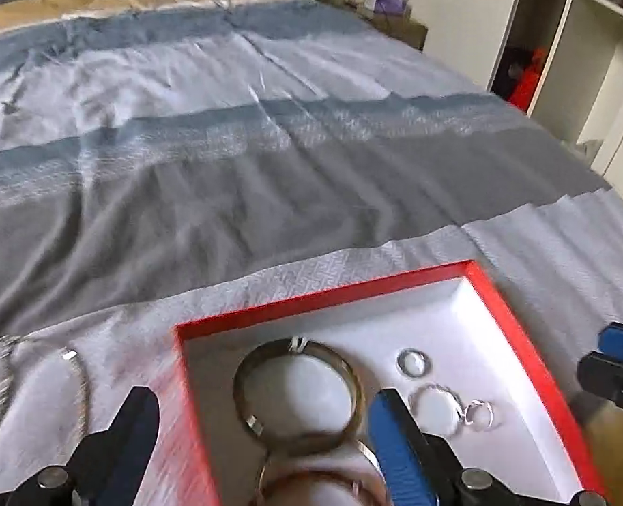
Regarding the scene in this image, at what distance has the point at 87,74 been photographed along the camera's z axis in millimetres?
533

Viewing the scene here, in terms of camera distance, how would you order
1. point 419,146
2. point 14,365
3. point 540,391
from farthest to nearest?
point 419,146 > point 540,391 > point 14,365

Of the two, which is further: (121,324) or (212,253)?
(212,253)

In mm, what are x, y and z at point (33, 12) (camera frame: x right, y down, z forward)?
(-702, -664, 797)

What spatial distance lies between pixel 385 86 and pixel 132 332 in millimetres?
527

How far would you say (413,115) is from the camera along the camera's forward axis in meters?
0.538

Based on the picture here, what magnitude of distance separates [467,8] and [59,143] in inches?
60.74

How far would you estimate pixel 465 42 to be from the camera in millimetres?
1415

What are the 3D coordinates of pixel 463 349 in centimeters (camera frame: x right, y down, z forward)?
(10.8, 6.6, 27.7)

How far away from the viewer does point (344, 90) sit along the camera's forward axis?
57.0cm

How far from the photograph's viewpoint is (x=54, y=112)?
43.9 cm

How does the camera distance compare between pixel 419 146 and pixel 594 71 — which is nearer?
pixel 419 146

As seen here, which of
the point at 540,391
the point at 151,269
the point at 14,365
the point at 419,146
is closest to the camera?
the point at 14,365

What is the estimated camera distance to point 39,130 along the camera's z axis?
40.3 centimetres

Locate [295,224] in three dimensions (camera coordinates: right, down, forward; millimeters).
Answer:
(-13, -23, 334)

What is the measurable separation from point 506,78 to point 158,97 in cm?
142.6

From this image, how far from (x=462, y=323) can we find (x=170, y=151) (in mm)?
308

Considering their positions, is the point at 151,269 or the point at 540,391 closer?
the point at 540,391

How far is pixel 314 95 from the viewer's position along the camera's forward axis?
1.758ft

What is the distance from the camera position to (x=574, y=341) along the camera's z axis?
296 mm

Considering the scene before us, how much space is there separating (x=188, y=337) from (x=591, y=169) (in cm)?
62.7

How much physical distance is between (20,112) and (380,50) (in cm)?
65.1

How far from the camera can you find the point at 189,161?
38.1 cm
